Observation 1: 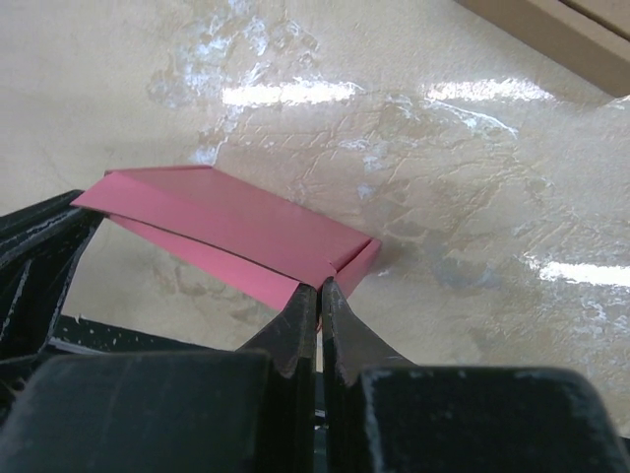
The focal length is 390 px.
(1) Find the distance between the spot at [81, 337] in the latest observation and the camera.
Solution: I'd estimate 0.353 m.
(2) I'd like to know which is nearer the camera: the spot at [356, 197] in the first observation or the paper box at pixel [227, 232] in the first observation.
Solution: The paper box at pixel [227, 232] in the first observation is closer to the camera.
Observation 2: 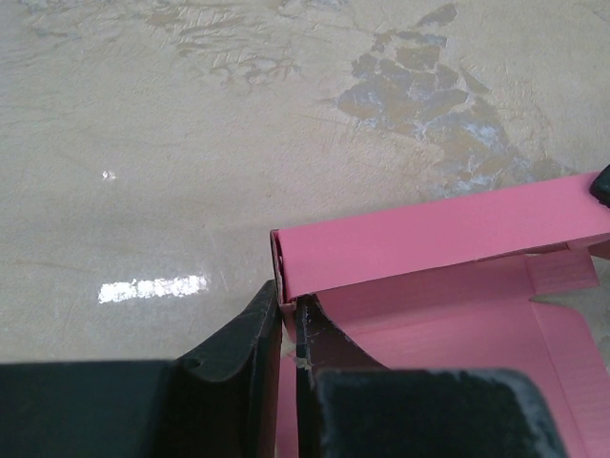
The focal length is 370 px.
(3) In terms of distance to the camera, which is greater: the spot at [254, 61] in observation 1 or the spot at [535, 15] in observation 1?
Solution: Looks like the spot at [254, 61] in observation 1.
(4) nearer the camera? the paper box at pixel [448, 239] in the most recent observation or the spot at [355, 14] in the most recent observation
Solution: The paper box at pixel [448, 239] in the most recent observation, it seems.
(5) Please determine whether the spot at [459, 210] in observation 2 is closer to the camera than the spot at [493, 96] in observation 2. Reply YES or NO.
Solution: YES
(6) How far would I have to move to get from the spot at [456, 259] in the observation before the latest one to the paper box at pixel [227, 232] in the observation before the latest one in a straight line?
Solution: ~0.126 m
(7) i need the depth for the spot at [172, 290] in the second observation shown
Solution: 0.184 m, roughly.
